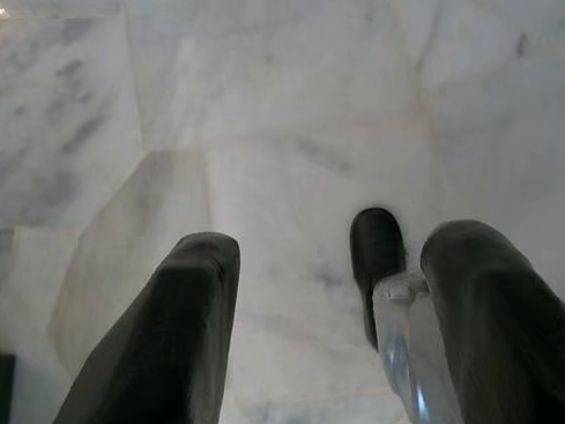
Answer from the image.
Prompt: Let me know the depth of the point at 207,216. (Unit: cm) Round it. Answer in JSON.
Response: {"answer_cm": 67}

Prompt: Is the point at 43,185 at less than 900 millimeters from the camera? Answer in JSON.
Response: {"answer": true}

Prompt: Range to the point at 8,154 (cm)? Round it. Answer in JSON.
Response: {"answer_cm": 70}

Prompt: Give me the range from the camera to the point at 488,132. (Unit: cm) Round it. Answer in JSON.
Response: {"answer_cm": 64}

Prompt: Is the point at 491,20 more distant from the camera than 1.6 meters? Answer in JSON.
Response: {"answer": false}

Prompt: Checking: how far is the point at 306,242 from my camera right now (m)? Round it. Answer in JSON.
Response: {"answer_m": 0.65}

